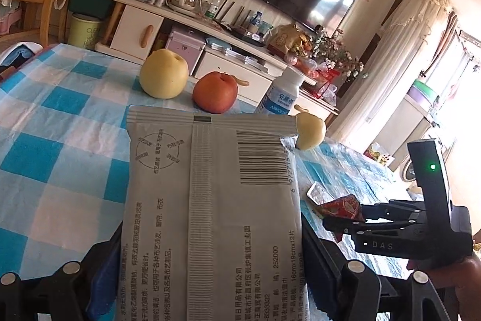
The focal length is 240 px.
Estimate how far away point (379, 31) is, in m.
1.56
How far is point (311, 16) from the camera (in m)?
1.51
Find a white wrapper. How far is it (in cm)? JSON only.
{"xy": [212, 302], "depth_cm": 8.1}
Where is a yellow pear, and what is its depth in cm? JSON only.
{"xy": [163, 77], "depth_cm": 34.9}
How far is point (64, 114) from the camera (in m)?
0.26
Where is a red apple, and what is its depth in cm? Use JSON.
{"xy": [216, 89], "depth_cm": 39.8}
